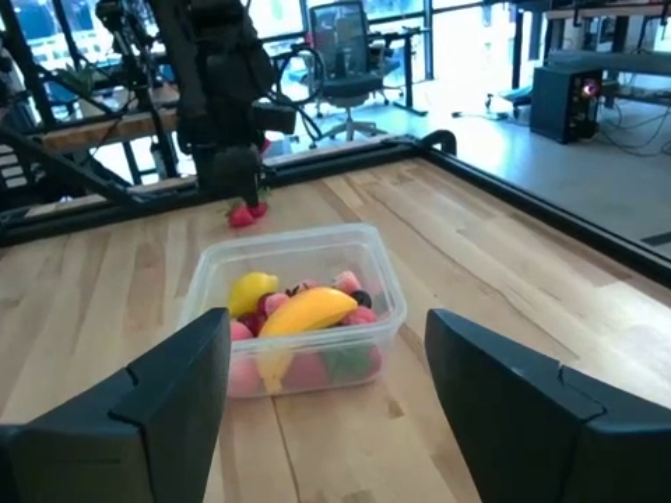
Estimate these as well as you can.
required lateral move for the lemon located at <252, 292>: left
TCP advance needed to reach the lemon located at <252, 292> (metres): 0.282
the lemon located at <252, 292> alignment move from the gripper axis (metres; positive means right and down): -0.052, 0.125
